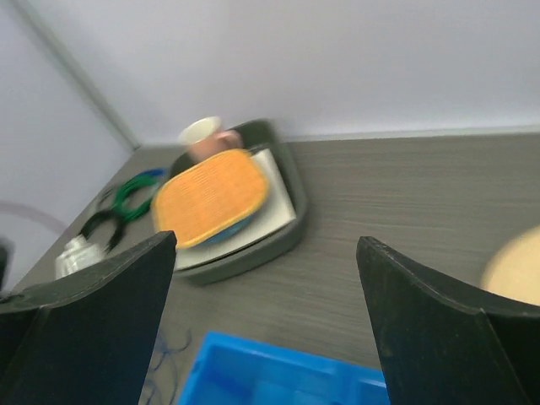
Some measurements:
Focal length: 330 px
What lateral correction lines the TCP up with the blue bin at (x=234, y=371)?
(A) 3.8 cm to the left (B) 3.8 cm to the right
(A) 3.8 cm to the left
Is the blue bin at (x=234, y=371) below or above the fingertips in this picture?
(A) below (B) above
(A) below
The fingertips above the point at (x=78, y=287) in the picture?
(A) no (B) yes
(B) yes
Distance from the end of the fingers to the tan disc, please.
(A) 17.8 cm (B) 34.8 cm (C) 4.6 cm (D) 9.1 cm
(B) 34.8 cm
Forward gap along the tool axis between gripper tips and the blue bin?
0.9 cm.
